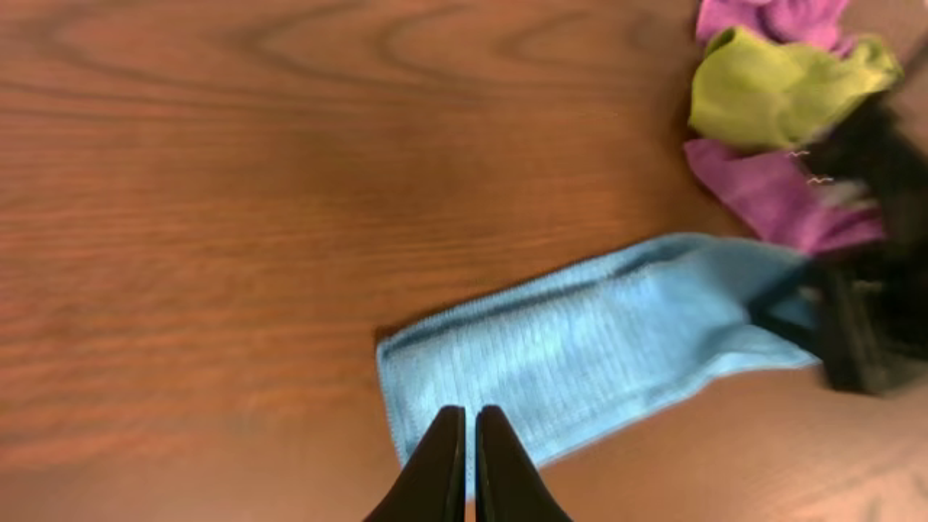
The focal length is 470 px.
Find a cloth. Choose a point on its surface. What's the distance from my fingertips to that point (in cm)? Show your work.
Where the fingertips would meet: at (462, 428), depth ≈ 9.5 cm
Cloth: at (585, 348), depth ≈ 33.5 cm
Forward = object depth - fingertip depth = 33.5 - 9.5 = 24.0 cm
Right of the fingertips ≈ 8.5 cm
Down from the fingertips ≈ 2.8 cm
Total distance = √(forward² + right² + down²) = √(24.0² + 8.5² + 2.8²) = 25.6 cm
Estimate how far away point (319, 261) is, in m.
0.296
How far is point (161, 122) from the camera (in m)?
0.287
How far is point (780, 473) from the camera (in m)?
0.366
